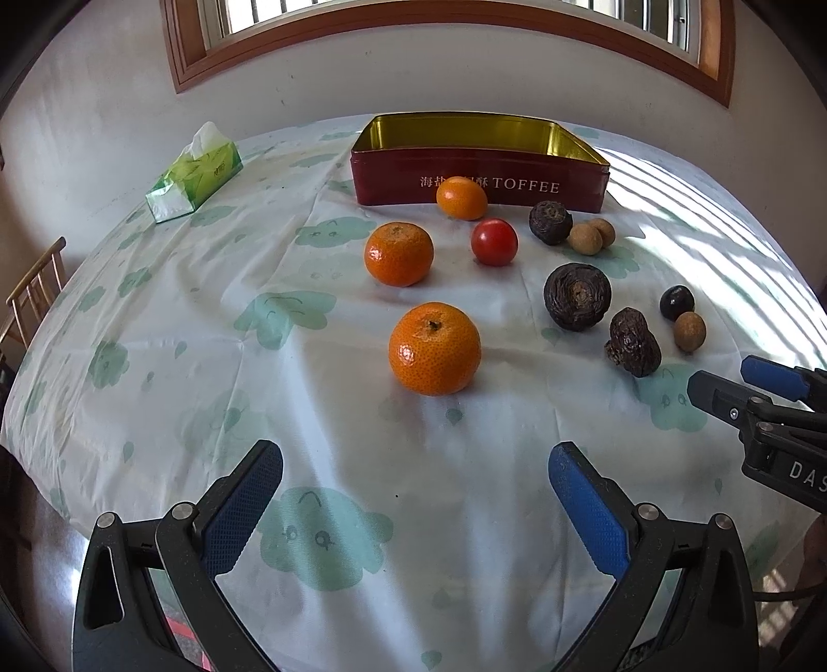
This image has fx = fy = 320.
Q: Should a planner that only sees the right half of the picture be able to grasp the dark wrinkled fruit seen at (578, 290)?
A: Yes.
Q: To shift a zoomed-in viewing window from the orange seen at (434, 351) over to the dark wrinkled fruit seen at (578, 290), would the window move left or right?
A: Right.
